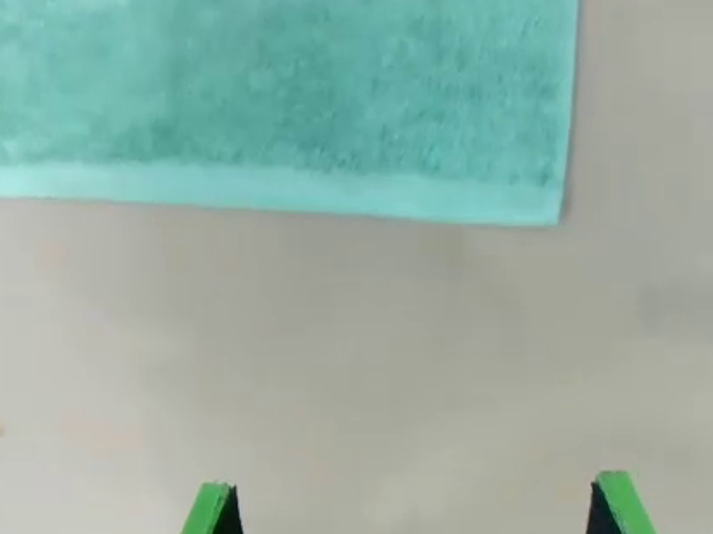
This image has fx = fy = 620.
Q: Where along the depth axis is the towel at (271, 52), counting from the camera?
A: Estimated at 27.2 cm.
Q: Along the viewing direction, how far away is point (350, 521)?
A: The depth is 33.1 cm.
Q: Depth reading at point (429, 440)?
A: The depth is 30.6 cm.
